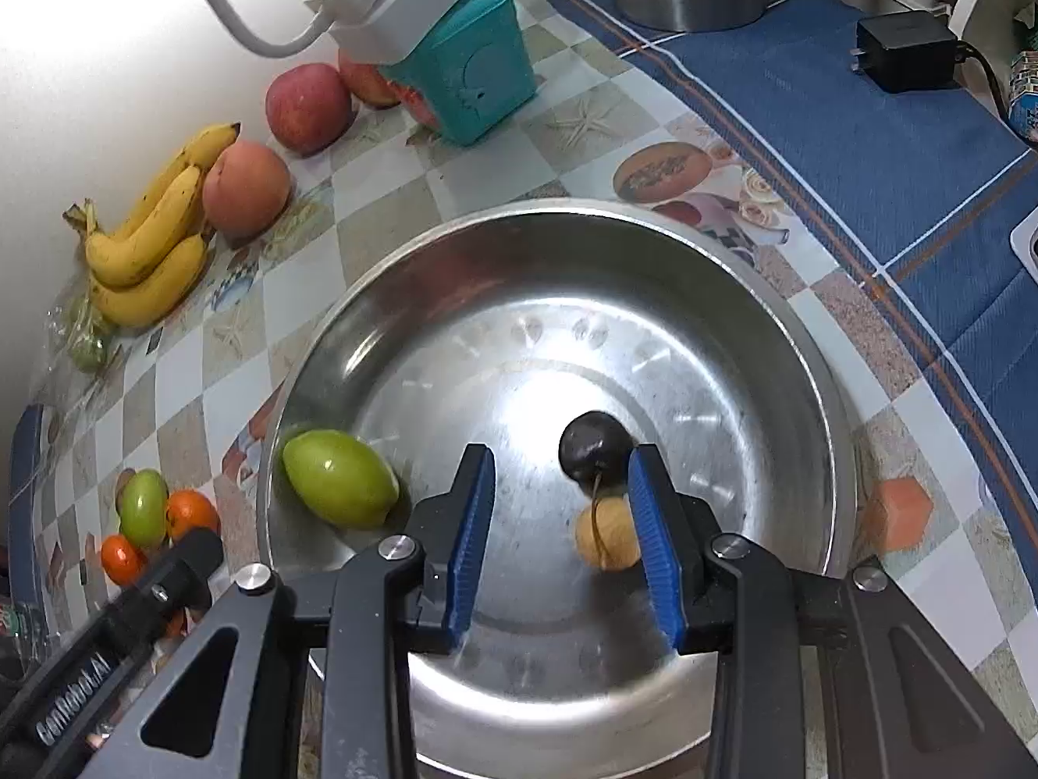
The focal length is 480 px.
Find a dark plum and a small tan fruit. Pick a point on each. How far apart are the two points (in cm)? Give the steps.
Dark plum: pixel (593, 446), depth ≈ 16.3 cm
Small tan fruit: pixel (606, 533), depth ≈ 14.8 cm
Gap in the image plane ≈ 2.7 cm
Depth gap = 16.3 − 14.8 = 1.5 cm
Total distance = √(gap in the image plane² + depth gap²) = √(2.7² + 1.5²) = 3.1 cm
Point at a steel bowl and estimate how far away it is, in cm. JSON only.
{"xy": [817, 391], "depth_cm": 13.9}
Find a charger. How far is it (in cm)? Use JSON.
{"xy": [908, 53], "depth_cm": 19.7}
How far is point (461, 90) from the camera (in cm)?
24.6
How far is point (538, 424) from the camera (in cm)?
19.5
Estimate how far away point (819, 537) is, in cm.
12.4
